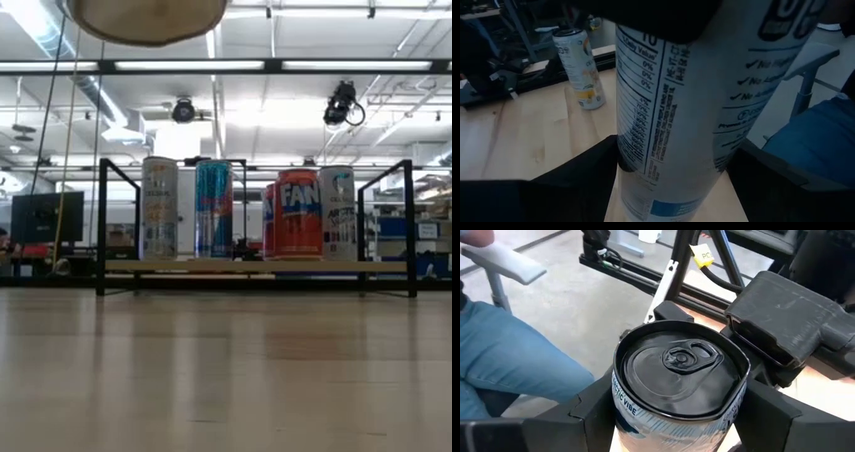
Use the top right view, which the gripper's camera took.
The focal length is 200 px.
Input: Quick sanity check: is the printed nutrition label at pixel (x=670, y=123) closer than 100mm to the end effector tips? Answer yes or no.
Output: yes
